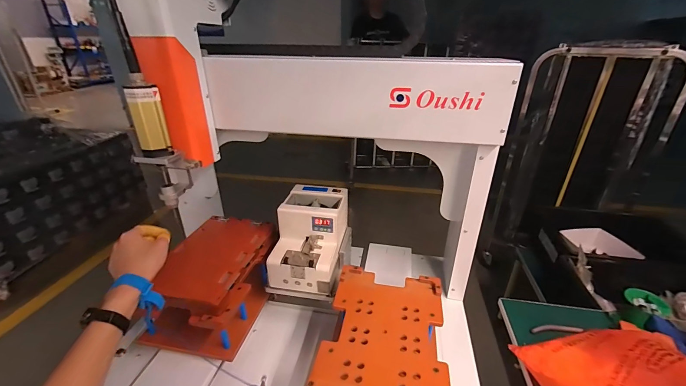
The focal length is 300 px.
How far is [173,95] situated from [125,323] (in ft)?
1.181

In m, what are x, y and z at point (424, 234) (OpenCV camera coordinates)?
(0.639, 0.329, 2.377)

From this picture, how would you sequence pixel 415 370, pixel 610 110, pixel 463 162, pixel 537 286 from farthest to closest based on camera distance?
pixel 610 110
pixel 537 286
pixel 463 162
pixel 415 370

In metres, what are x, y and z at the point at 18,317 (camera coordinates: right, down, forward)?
(-1.564, 0.602, 1.483)

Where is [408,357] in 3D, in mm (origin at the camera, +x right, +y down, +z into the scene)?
(98, 248, 455)

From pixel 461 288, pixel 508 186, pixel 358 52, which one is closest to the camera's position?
pixel 358 52

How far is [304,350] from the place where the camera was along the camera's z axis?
23.88 inches

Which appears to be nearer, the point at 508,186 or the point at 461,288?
the point at 461,288

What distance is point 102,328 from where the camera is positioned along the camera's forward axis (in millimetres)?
389

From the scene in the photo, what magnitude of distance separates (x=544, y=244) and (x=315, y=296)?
103.9cm

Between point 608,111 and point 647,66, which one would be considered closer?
point 647,66

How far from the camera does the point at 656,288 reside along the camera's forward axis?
3.281 feet

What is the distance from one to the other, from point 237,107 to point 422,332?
53.4cm

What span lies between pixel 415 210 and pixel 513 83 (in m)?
1.962

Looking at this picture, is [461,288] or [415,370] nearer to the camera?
[415,370]

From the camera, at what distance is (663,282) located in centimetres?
99.2

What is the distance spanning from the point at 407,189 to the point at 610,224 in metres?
1.384

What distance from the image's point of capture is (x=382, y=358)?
45.6cm

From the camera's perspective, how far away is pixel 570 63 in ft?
4.539

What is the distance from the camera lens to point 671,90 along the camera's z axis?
1295mm

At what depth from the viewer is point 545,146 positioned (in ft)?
5.076

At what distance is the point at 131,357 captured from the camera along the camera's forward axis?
585 mm

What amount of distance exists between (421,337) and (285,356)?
277mm
